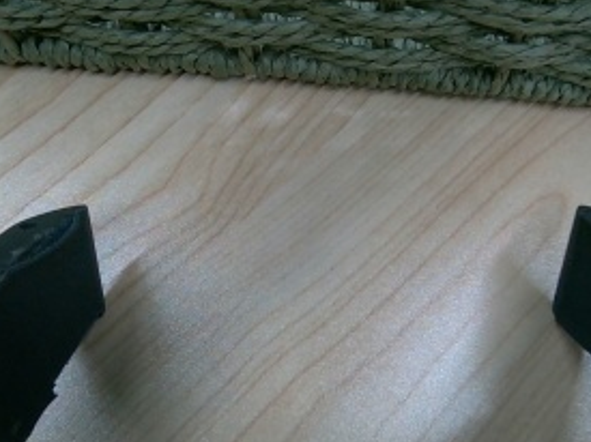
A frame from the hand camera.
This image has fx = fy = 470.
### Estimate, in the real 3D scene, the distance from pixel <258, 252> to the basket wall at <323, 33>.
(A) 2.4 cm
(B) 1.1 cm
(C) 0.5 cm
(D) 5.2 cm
(D) 5.2 cm

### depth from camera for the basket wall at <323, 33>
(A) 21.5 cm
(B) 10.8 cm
(B) 10.8 cm

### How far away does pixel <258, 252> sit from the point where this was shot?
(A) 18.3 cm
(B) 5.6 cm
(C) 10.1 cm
(C) 10.1 cm

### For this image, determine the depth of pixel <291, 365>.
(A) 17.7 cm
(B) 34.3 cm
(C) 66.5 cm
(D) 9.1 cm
(D) 9.1 cm

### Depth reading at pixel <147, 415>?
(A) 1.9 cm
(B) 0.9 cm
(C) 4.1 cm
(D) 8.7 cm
(D) 8.7 cm

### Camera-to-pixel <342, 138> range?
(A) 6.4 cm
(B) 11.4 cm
(B) 11.4 cm

